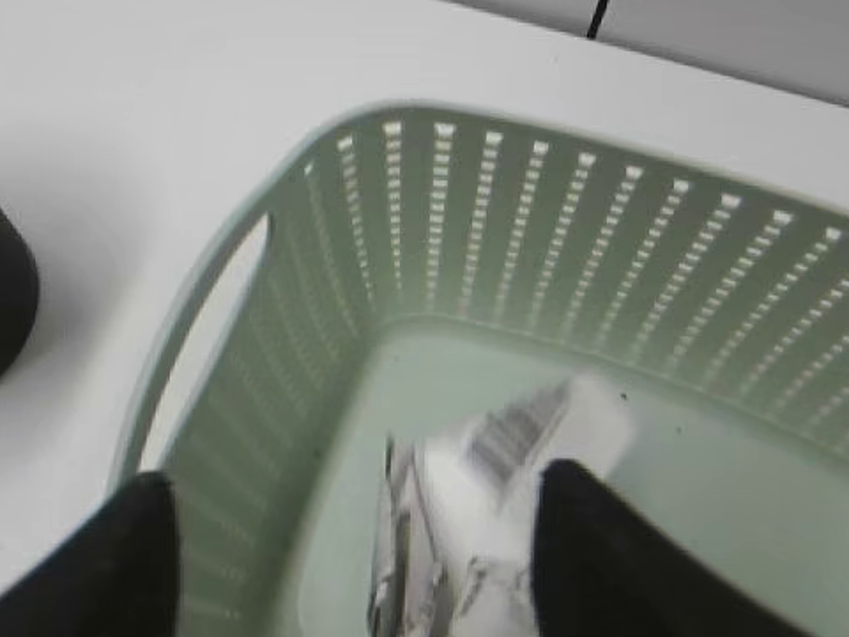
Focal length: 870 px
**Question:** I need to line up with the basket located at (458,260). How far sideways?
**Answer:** right: 0.03 meters

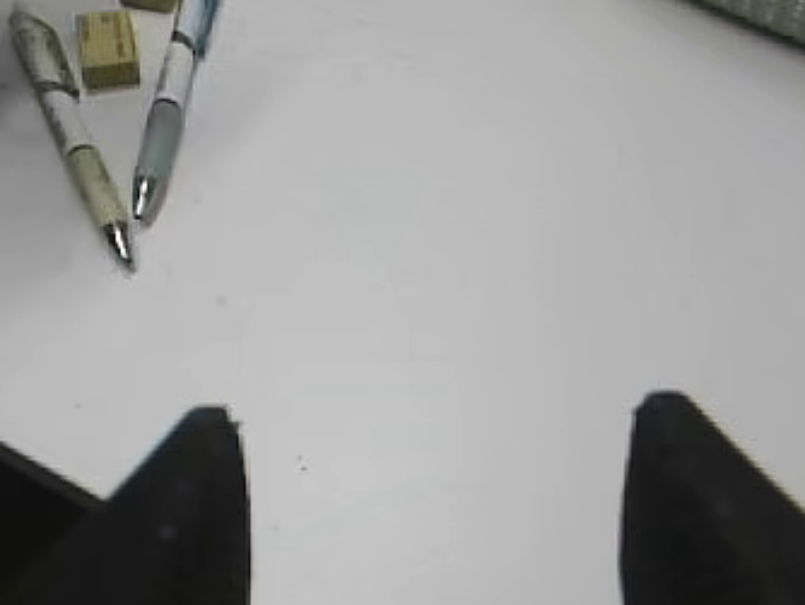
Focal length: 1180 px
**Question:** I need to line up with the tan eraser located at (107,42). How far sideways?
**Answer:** left: 0.13 meters

